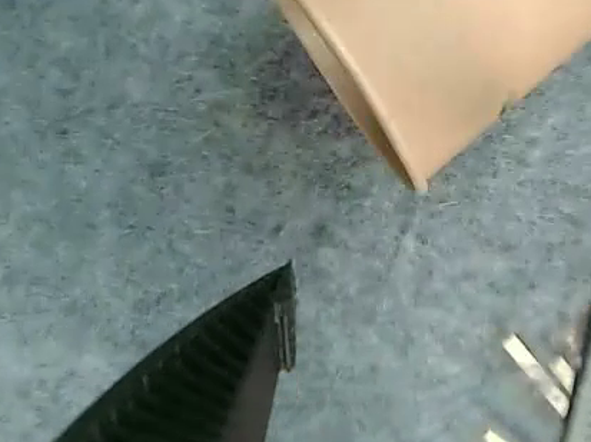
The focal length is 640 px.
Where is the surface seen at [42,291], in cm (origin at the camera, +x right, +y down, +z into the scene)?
(-8.7, 2.4, 22.9)

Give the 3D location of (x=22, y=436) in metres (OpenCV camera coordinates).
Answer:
(-0.100, 0.079, 0.245)

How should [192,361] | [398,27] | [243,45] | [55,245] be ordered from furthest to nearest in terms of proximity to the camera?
[55,245] > [243,45] > [398,27] > [192,361]

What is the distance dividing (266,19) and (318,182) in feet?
0.177

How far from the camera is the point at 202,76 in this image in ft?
0.670

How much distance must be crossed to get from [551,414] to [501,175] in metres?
0.087

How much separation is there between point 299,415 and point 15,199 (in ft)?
0.402

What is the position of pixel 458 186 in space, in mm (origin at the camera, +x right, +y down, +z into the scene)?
(53, -11, 207)

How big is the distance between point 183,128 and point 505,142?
0.338 feet

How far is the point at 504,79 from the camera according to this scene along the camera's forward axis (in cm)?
14.1

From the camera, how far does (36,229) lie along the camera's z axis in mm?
223

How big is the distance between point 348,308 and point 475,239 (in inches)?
1.91

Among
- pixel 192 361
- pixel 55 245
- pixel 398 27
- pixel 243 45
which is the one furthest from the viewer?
pixel 55 245

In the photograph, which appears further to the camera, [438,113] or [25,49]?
[25,49]

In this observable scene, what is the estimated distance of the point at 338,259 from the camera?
21.7 cm

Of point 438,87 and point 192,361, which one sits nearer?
point 192,361

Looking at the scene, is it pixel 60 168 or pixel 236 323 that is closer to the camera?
pixel 236 323

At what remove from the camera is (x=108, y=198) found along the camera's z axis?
0.713 ft

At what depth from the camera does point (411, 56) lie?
0.130 metres

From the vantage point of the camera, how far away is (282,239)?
0.216 metres

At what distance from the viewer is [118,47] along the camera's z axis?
20.5 cm

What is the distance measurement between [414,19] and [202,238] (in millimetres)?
115

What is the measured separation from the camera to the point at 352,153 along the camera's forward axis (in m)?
0.207
